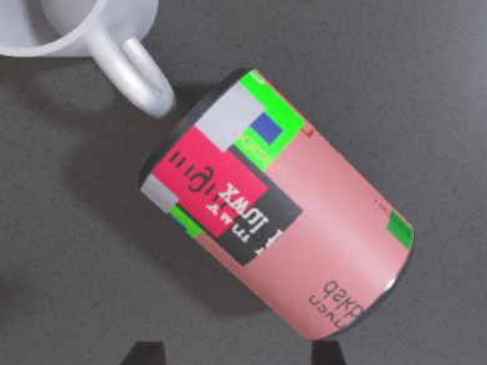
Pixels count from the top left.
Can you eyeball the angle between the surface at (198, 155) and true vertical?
88 degrees.
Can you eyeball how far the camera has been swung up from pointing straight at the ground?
11 degrees.
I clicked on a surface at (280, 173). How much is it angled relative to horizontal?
26 degrees.
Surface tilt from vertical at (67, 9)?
90 degrees.
